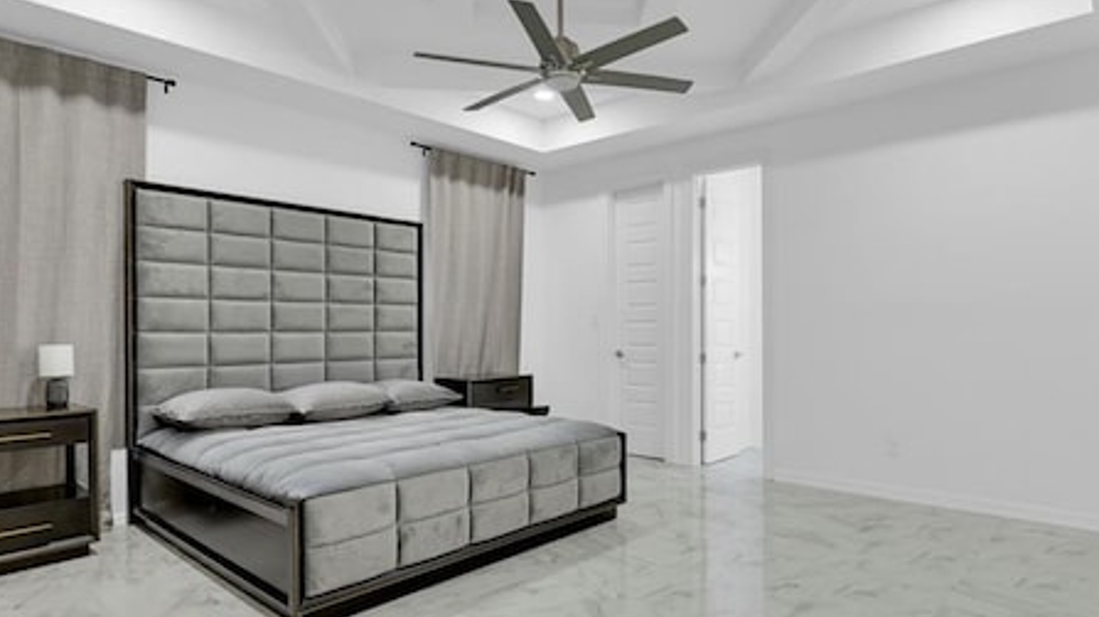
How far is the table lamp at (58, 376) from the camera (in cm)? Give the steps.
Endpoints: (55, 343), (55, 410)
Physical size ≈ 32.0 cm
Apparent size = 410 − 343 = 67 px
Focal length ≈ 710 px
Distance = focal length × physical size / apparent size = 710 × 32.0 / 67 = 339.1 cm
